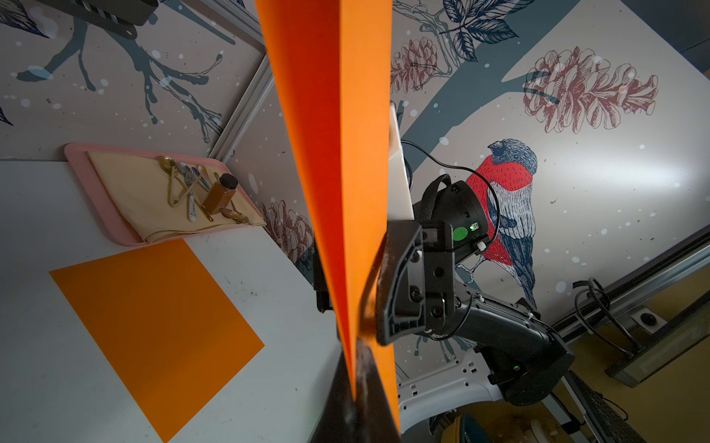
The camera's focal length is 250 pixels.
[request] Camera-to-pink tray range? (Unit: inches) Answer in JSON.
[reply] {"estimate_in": 18.8}
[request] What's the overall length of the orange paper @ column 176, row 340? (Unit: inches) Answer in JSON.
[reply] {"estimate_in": 11.5}
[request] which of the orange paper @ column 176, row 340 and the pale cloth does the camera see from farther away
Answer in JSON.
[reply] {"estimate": "pale cloth"}
